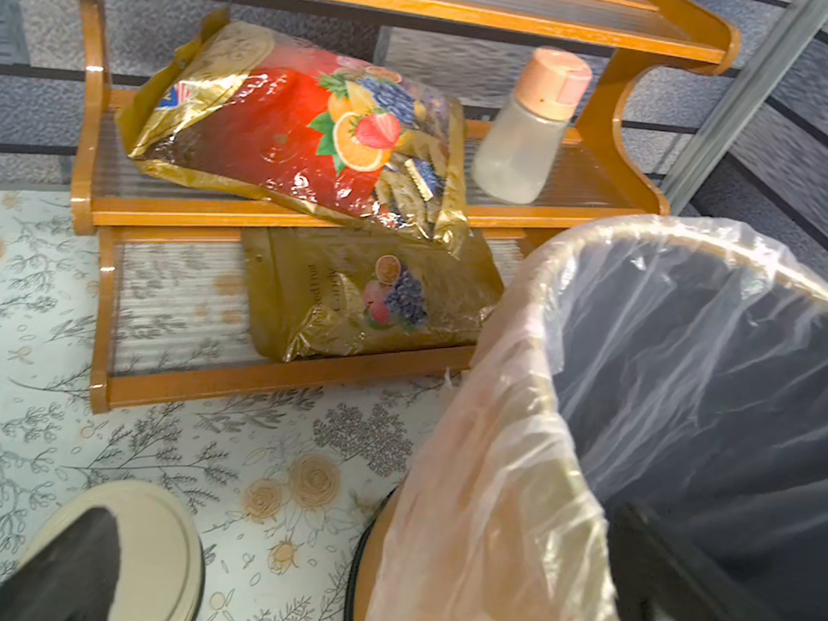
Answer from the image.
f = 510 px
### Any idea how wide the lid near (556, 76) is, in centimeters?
4.7cm

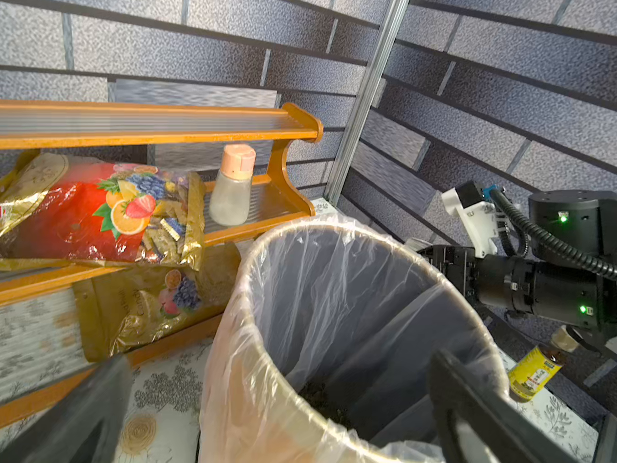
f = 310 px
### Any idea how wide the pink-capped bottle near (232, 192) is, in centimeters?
5.3cm

